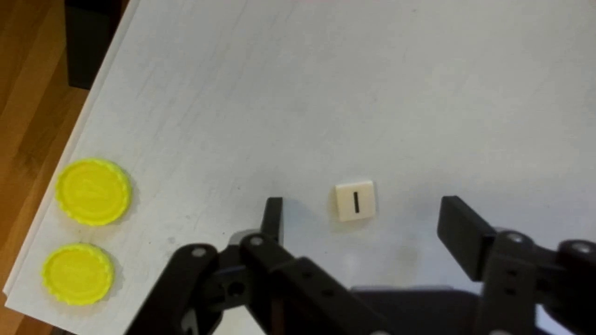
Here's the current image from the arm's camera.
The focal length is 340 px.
Q: Tell me how far into the scene the surface at x=316, y=31 sits, measured from the camera.
1. 0.09 metres 2. 0.15 metres 3. 0.05 metres
A: 2
Q: depth from camera for the surface at x=52, y=70
1. 0.27 metres 2. 0.16 metres 3. 0.76 metres 4. 0.45 metres
A: 3
Q: Estimate how far from the lens the surface at x=247, y=154 is.
1. 0.10 metres 2. 0.16 metres 3. 0.26 metres 4. 0.06 metres
A: 2
